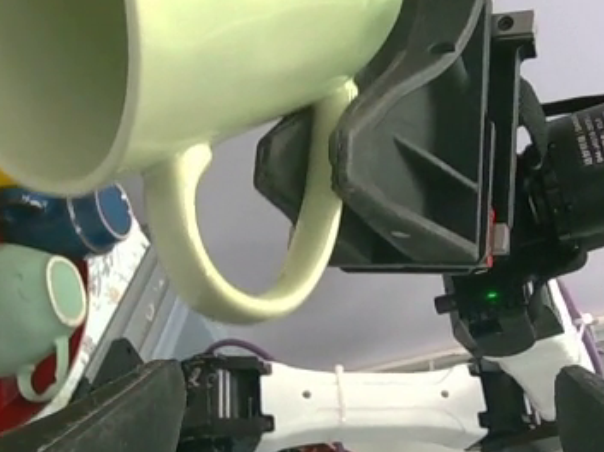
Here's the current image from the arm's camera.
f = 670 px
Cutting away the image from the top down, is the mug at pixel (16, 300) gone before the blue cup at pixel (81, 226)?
no
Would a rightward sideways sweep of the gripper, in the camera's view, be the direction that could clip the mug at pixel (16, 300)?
no
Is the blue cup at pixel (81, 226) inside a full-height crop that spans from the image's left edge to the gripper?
yes
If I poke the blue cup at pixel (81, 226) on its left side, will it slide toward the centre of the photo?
yes
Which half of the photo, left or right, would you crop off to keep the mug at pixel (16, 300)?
right
